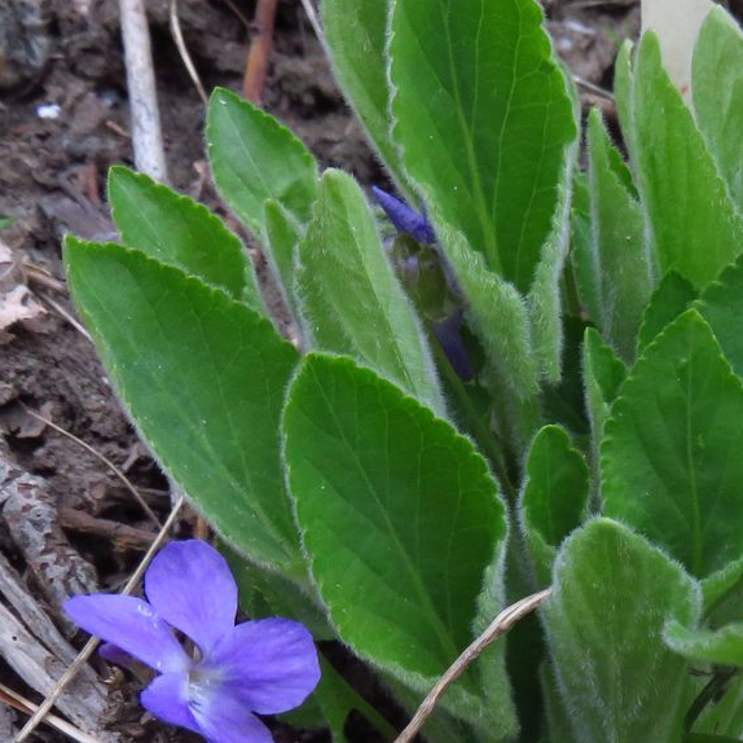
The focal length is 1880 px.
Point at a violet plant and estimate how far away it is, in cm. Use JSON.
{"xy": [588, 497], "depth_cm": 12.5}
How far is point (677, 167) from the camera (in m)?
0.129
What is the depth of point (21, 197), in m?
0.174
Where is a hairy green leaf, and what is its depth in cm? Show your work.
Position in the image: (196, 387)
Endpoints: (109, 246), (297, 567)
Size in pixels = √((297 - 109)² + (567 - 246)²) = 372 px
Physical size ≈ 2.4 cm
Distance from the camera = focal length · physical size / size in pixels = 1880 · 2.4 / 372 = 12.1 cm
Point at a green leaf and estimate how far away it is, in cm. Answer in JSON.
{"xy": [476, 88], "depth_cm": 12.6}
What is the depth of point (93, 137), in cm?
18.2
